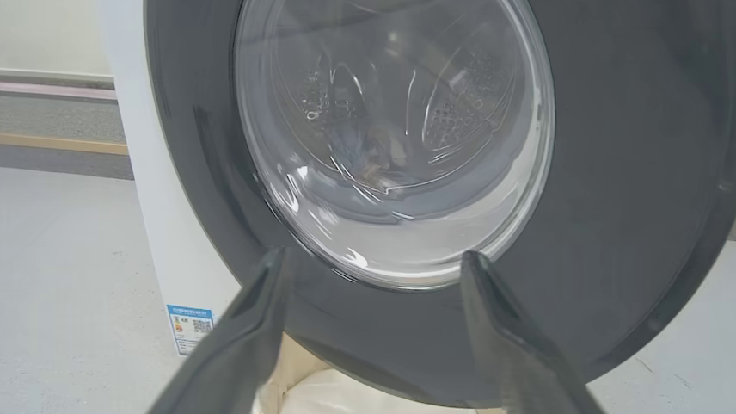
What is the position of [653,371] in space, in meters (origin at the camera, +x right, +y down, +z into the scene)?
(0.518, 0.299, 0.717)

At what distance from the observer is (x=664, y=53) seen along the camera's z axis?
18.8 cm

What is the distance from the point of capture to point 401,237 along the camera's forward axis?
19.68 inches

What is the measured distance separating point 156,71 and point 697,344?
1.013 metres

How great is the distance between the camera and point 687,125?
0.623 ft

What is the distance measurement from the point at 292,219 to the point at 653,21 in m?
0.364

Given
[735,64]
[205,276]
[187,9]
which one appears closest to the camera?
[735,64]

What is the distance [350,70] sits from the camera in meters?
0.440

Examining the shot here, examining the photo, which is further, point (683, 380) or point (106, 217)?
point (106, 217)

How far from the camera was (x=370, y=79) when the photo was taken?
0.445m

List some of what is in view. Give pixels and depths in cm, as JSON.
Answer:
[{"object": "door", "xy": [633, 132], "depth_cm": 21.0}]

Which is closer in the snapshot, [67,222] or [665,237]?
[665,237]

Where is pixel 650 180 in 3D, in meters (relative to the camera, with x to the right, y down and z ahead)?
(0.148, -0.014, 0.210)

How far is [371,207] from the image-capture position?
0.508 metres

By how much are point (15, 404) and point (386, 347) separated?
1.982 feet

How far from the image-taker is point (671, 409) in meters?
0.651

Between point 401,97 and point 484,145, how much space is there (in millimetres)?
106

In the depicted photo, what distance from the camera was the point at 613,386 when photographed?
0.685m
